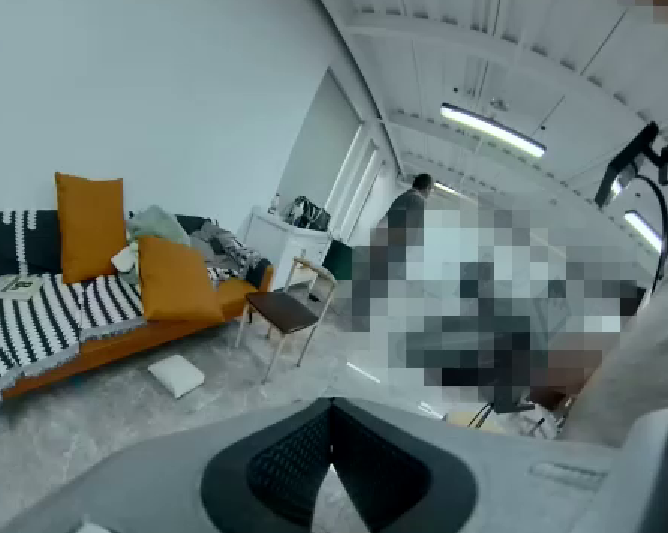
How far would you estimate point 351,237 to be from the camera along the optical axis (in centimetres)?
486.6

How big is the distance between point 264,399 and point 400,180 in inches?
194.27

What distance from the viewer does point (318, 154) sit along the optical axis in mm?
2698

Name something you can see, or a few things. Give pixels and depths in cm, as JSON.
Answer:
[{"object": "book", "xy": [177, 376], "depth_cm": 92.7}]

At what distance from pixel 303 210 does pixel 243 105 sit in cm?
107.8

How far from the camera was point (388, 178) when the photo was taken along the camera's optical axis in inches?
187.02

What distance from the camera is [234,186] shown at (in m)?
1.746

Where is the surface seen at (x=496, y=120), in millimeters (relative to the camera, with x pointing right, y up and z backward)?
(1785, 1683, -2000)

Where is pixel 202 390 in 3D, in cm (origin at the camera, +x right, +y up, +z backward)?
(-70.1, -64.0, -99.3)

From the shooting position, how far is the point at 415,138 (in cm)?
352.5

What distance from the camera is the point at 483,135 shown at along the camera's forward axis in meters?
2.483

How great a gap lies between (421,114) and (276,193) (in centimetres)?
235.8

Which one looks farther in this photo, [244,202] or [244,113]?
[244,202]

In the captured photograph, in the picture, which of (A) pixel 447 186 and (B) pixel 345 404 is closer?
(B) pixel 345 404

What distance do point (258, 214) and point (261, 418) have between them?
7.074ft

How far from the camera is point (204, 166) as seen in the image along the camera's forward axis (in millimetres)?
1430

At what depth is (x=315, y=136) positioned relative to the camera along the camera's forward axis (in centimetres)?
248.7

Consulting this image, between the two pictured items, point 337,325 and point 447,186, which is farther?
point 447,186
